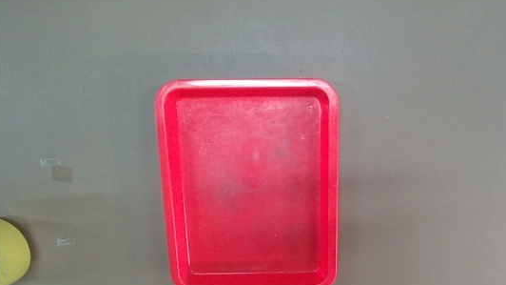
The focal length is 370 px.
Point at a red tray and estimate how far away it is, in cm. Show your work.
Pixel: (247, 147)
Edge pixels: (163, 187), (337, 185)
Apparent size = √((337 - 163)² + (187 - 185)²) = 174 px
Actual size ≈ 26.3 cm
Distance = focal length · actual size / apparent size = 370 · 26.3 / 174 = 55.9 cm
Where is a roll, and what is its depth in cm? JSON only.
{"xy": [10, 249], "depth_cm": 55.1}
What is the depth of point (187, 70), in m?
0.544
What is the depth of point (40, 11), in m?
0.521
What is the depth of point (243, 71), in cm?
54.6
